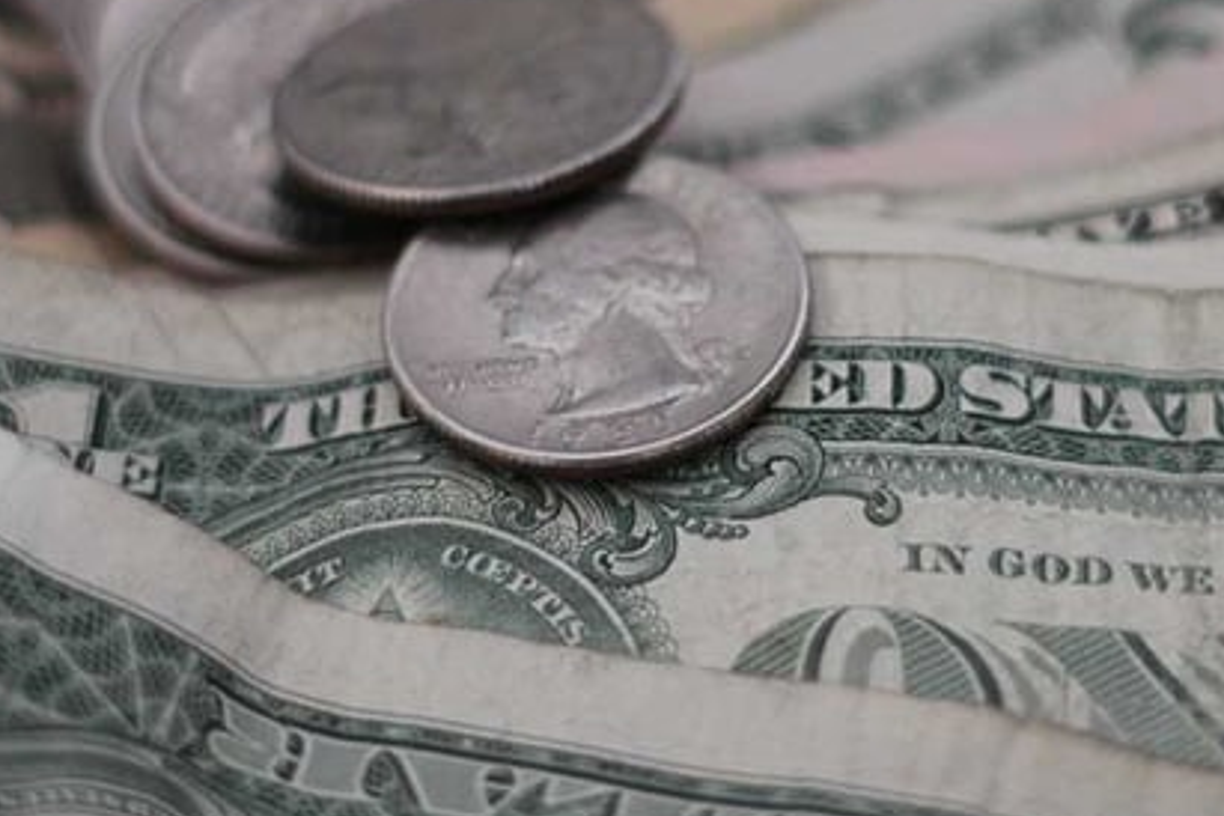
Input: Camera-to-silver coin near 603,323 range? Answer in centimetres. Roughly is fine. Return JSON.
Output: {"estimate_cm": 24}
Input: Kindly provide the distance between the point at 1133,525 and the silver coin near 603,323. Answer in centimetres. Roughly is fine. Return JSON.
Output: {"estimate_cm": 3}
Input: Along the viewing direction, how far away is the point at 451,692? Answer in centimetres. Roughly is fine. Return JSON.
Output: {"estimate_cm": 22}
